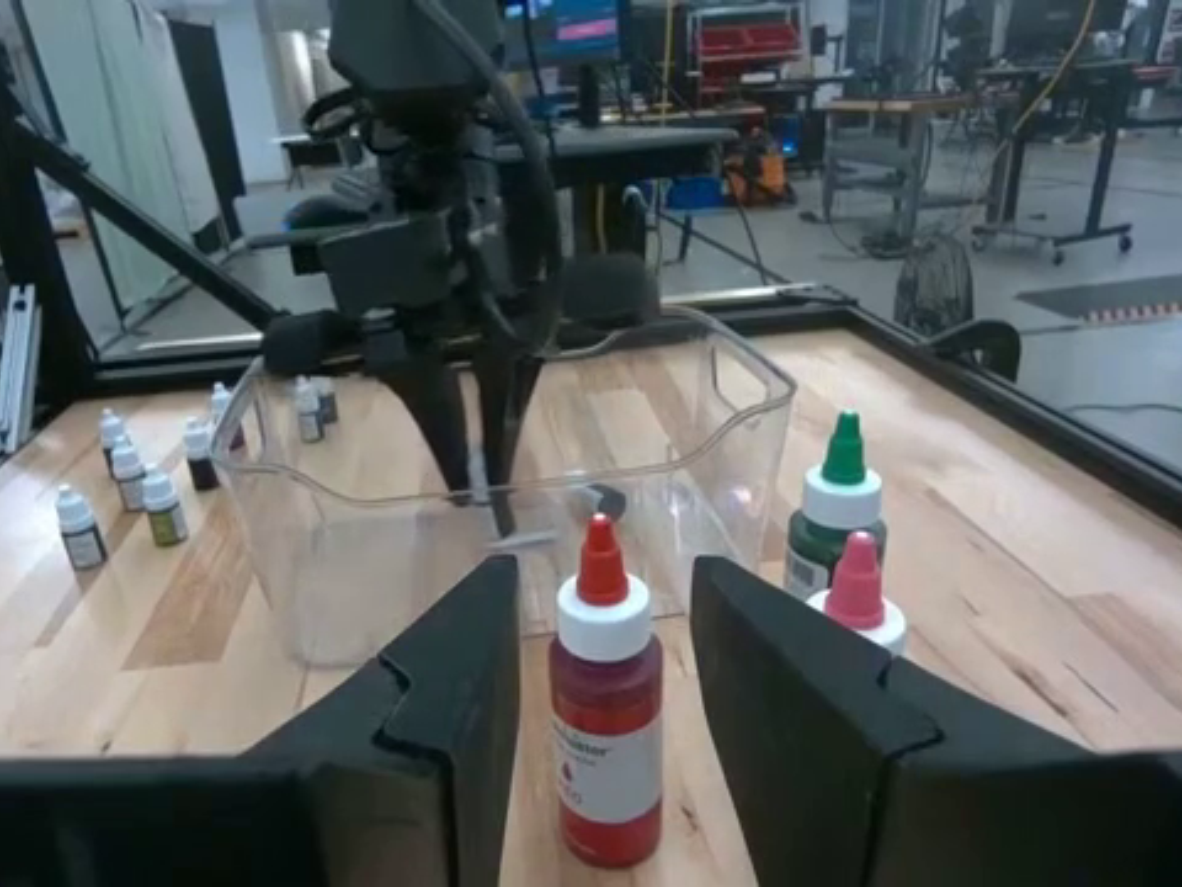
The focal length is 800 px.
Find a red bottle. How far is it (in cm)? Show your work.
Position in the image: (607, 654)
Edges: (552, 691), (661, 691)
Size in the image = 661 − 552 = 109 px
Actual size ≈ 3.2 cm
Distance from the camera = focal length × actual size ÷ size in the image = 800 × 3.2 ÷ 109 = 23.5 cm
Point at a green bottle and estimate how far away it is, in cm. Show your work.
Position in the image: (840, 491)
Edges: (803, 503), (879, 510)
Size in the image = √((879 − 803)² + (510 − 503)²) = 76 px
Actual size ≈ 2.6 cm
Distance from the camera = focal length × actual size ÷ size in the image = 800 × 2.6 ÷ 76 = 27.4 cm
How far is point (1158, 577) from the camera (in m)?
0.381
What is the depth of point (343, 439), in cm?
55.6
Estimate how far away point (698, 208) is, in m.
3.318
